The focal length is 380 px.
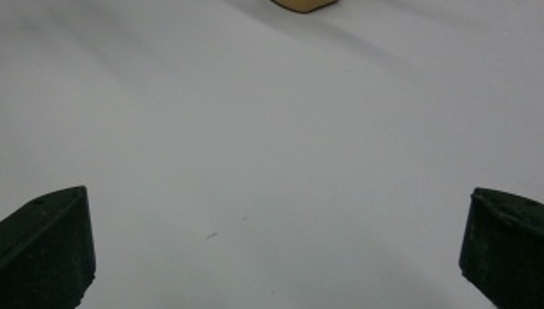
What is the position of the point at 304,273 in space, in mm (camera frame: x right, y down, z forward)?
(15, 55, 174)

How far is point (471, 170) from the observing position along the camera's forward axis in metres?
0.22

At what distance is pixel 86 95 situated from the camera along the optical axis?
0.867ft

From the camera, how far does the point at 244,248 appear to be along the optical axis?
182mm

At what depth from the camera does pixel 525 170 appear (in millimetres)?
222

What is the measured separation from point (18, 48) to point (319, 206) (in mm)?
287

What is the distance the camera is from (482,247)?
8.5cm

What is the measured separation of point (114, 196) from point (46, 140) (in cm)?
7.2

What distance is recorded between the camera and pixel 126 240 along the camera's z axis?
0.18m

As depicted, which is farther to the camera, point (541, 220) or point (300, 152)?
point (300, 152)

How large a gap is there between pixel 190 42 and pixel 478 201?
275 mm

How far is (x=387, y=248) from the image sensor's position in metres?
0.18

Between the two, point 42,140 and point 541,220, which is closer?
point 541,220

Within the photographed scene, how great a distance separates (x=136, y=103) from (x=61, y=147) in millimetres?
57

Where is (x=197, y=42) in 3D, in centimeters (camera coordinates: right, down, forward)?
(-6.2, -9.2, 31.5)

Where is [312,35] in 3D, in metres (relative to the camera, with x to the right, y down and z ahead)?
(0.033, -0.098, 0.323)

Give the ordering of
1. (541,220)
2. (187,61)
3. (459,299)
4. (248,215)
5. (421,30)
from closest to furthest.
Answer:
(541,220)
(459,299)
(248,215)
(187,61)
(421,30)

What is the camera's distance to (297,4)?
0.34 meters

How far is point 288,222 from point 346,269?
0.119 ft

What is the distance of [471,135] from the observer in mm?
241

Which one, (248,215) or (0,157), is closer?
(248,215)

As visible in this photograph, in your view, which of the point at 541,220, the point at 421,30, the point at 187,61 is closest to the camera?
the point at 541,220

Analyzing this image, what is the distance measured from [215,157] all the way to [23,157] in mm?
119
